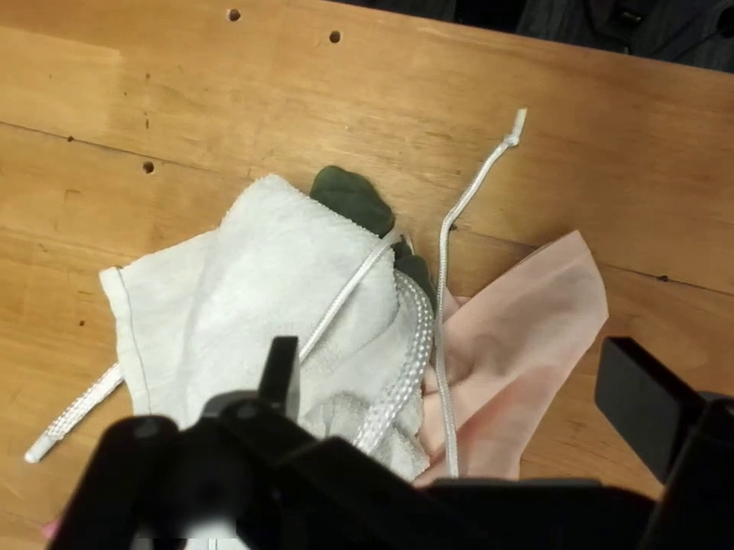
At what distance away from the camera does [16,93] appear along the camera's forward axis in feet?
1.449

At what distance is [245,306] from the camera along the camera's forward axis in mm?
351

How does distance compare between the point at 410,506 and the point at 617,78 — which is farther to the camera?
the point at 617,78

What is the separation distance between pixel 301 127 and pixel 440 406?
0.731 feet

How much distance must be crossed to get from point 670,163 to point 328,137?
0.235 meters

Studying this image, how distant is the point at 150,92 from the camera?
0.429m

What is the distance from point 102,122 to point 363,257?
0.256 metres

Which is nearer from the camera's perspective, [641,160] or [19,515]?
[641,160]

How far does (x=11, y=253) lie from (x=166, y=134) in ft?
0.529

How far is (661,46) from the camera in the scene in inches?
48.34

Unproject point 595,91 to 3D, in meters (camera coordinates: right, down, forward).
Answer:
(0.156, -0.126, 0.391)

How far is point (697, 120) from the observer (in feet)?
1.257

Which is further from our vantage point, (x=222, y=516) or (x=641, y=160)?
(x=641, y=160)

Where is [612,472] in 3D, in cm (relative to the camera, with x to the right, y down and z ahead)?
(16.7, 13.5, 38.8)

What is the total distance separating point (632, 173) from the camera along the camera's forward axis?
38.8 cm

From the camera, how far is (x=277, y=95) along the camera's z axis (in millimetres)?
417

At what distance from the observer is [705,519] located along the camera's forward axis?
7.9 centimetres

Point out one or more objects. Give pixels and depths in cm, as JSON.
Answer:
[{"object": "table", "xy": [5, 221], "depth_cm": 44.2}, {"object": "turnip plushie", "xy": [352, 199], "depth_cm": 39.6}, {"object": "peach shirt", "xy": [527, 320], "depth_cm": 37.1}, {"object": "white towel", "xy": [288, 268], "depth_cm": 34.2}]
